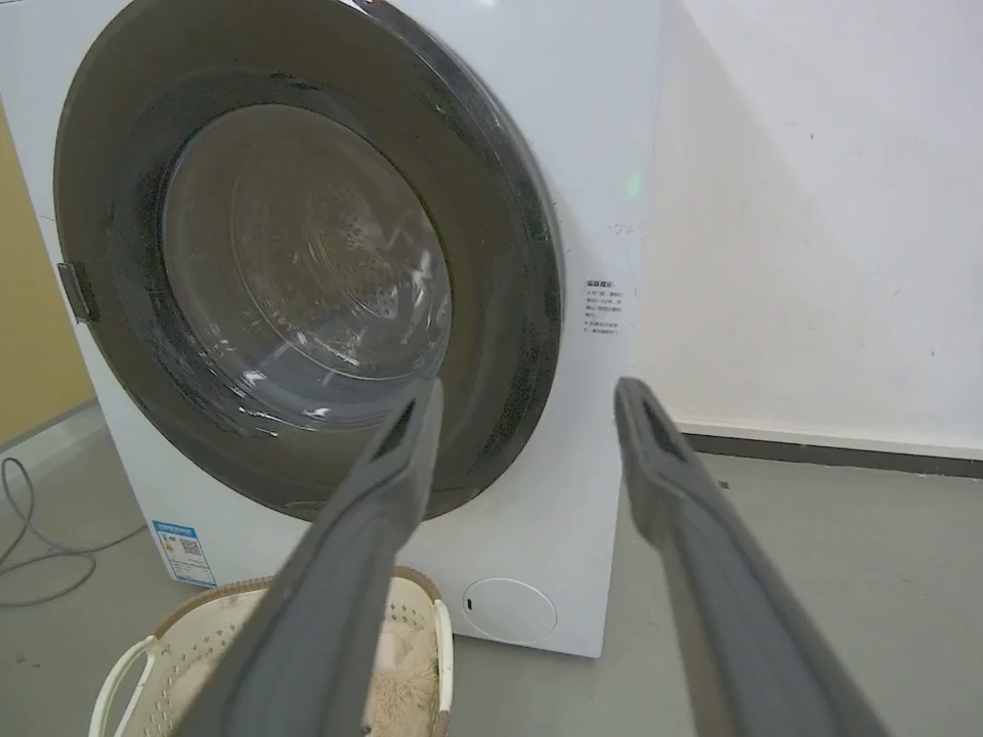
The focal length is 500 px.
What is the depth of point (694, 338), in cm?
92.0
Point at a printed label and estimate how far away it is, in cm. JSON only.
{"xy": [600, 290], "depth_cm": 41.1}
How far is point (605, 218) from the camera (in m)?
0.387
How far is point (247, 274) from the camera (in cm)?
52.8
